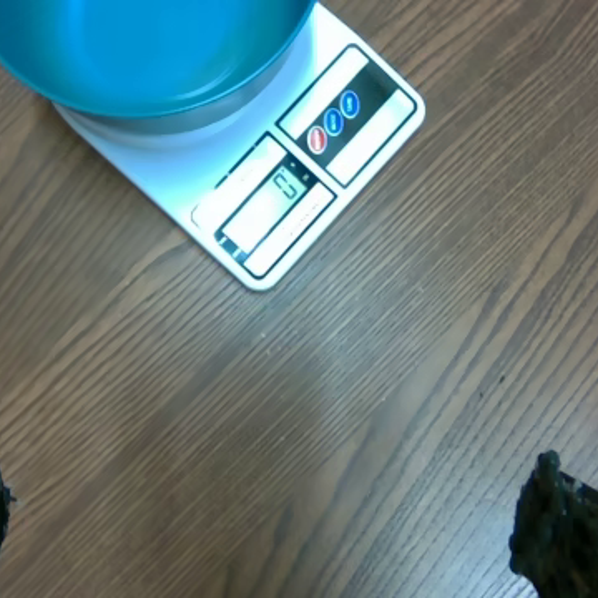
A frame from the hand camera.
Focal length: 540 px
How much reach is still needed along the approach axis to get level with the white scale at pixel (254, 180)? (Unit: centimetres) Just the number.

23.9

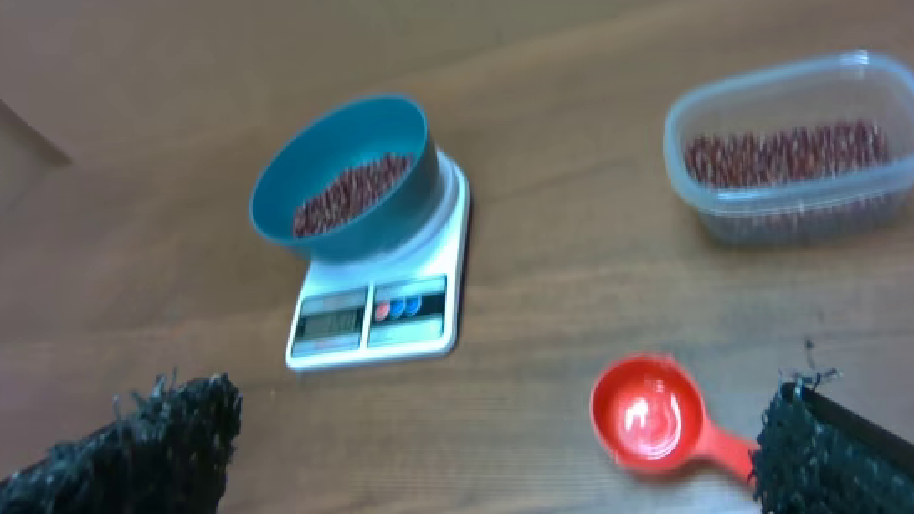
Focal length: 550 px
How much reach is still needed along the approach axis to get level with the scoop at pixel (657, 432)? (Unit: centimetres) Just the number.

16.0

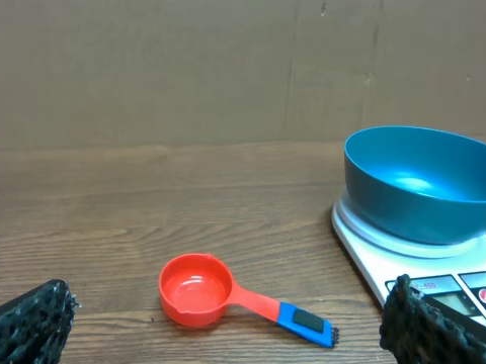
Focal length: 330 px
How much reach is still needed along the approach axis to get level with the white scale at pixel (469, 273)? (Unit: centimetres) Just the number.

16.4

